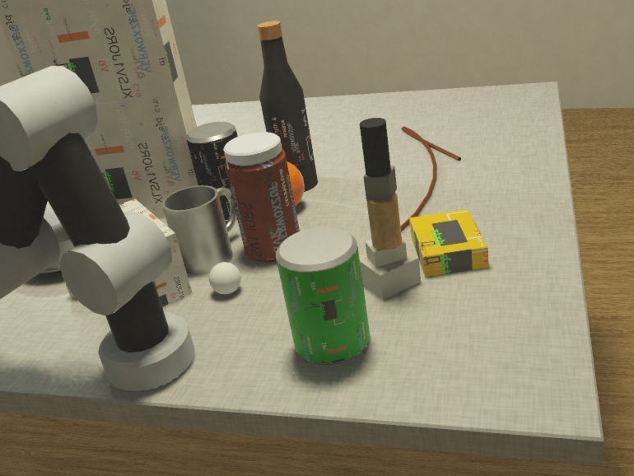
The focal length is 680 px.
Estimate how far the jar @ (261, 193) lies from the can @ (323, 294) in the physical scene. (Unit: inches) Format: JSON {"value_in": 8.2}
Say the depth of the mug @ (200, 226). (Unit: inches) Format: JSON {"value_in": 30.9}
Check which of the bottle @ (285, 104) and the jar @ (261, 193) is farther from the camera. Format: JSON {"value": "bottle"}
Compare the depth of the spot at (556, 246) and the can @ (323, 294); which is closer to the camera? Format: JSON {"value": "can @ (323, 294)"}
How far away does the spot at (454, 269) sit from the point where this was shot (inches)? Format: JSON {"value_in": 28.9}
How far away does the spot at (333, 341) sit from the point where this was shot (inches)? Format: JSON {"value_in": 24.3}
